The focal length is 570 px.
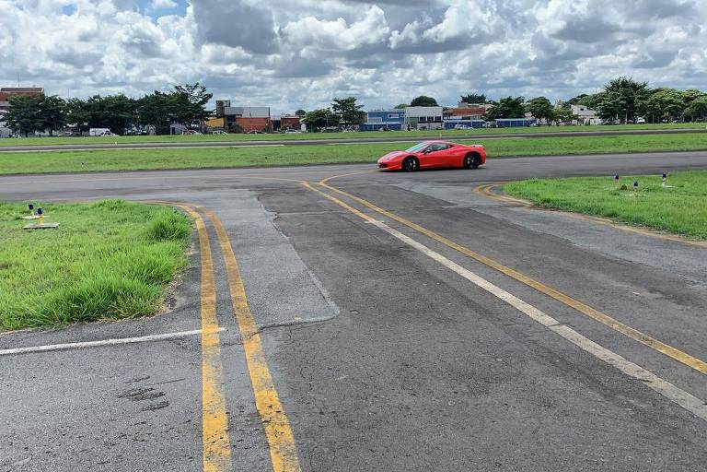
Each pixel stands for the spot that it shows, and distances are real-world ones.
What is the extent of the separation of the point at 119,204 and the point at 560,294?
35.8ft

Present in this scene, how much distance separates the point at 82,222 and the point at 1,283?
15.7 ft

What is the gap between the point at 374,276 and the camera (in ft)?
22.6

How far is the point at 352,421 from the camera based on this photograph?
344 cm

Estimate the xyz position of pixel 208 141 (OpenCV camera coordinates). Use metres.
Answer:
(-14.30, -9.31, 55.81)

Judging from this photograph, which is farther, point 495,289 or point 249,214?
point 249,214

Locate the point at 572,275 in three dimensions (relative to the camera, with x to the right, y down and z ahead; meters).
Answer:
(2.62, 0.47, 6.77)

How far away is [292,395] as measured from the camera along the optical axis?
379 centimetres

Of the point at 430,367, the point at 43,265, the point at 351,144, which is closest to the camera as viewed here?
the point at 430,367

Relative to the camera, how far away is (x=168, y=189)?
17938 millimetres

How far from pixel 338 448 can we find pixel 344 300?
2804 mm

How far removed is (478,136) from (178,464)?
170 ft

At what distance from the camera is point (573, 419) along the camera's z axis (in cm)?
343

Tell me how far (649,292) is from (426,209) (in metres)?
6.63

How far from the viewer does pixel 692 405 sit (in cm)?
355

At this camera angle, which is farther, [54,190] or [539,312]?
[54,190]

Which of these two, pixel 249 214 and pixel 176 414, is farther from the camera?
pixel 249 214

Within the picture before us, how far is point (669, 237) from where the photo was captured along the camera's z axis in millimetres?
9141

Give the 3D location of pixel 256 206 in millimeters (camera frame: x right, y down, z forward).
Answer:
(-2290, -684, 13344)

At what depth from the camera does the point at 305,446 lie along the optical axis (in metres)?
3.18

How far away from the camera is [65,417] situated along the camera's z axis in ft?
11.7

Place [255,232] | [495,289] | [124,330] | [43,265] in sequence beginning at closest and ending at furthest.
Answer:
[124,330], [495,289], [43,265], [255,232]

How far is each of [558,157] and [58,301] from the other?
27.9m
